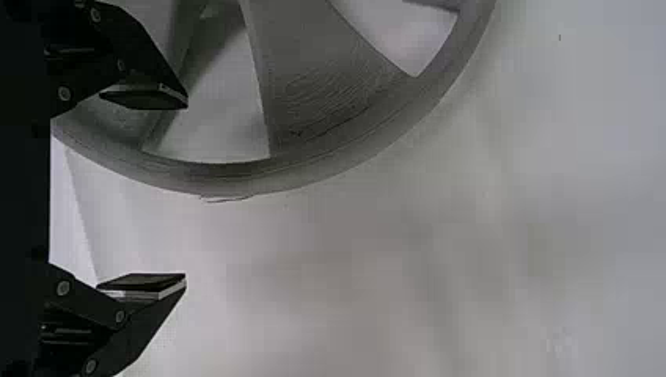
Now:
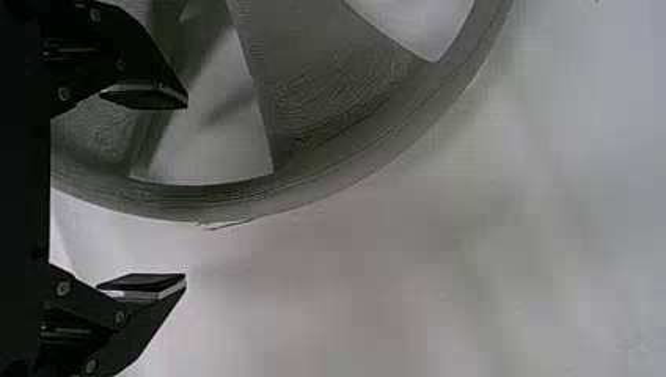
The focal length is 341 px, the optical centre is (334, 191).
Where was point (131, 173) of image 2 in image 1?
[144, 147]
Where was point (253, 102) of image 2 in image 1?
[256, 98]
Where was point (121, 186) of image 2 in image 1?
[137, 158]
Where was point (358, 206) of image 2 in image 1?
[341, 194]
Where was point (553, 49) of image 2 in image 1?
[522, 72]
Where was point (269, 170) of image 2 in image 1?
[265, 155]
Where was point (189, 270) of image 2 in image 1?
[188, 238]
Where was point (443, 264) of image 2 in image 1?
[410, 250]
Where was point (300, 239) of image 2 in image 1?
[288, 218]
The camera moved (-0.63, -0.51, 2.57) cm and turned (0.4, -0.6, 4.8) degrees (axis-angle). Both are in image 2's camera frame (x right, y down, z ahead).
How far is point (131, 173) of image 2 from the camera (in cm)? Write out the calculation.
Match in image 1: (144, 147)
Lens distortion: small
Without the rotation = (144, 147) rotated by (-0.4, 0.6, -4.8) degrees = (146, 165)
Parallax in x = 146 − 131 = 15 px
Pixels from centre = 146 − 334 = -188 px
Depth = (focal length × move right − pixels from centre × move ahead) / parallax = (341 × (-0.63) − (-188) × 2.57) / 15 = (-214.83 − (-483.16)) / 15 = 268.33 / 15 = 17.9 cm
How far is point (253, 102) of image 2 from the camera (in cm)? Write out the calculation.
Match in image 1: (256, 98)
Lens distortion: small
Without the rotation = (256, 98) rotated by (-0.4, 0.6, -4.8) degrees = (253, 107)
Parallax in y = 107 − 102 = 5 px, too small to triangulate
Depth by eye ≈ 18.2 cm
